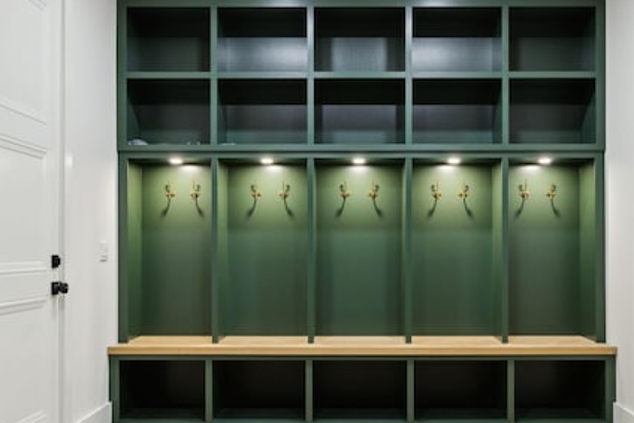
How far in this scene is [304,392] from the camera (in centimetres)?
378

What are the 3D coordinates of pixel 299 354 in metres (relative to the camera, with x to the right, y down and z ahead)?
(-0.10, 0.90, 3.40)

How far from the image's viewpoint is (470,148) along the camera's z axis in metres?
3.54

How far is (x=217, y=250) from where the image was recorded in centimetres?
366

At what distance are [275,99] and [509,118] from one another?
161cm

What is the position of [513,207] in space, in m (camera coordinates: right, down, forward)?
(1.38, -0.03, 3.79)

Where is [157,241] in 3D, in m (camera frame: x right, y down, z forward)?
(-1.11, 0.22, 3.97)

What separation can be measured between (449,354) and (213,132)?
6.79 feet

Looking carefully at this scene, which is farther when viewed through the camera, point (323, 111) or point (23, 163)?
point (323, 111)

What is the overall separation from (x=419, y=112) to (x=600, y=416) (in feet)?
7.71

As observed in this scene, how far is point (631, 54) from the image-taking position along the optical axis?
3209mm

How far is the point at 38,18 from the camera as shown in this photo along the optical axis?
290cm

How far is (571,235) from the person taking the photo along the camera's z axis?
3761 millimetres

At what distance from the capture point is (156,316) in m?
3.92

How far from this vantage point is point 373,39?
3.96m

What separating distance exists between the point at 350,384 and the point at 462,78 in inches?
86.8

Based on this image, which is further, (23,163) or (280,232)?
(280,232)

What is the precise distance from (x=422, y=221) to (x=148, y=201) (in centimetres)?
194

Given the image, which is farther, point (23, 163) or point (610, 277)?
point (610, 277)

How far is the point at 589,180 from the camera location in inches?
142

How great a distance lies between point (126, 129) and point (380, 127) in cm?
169
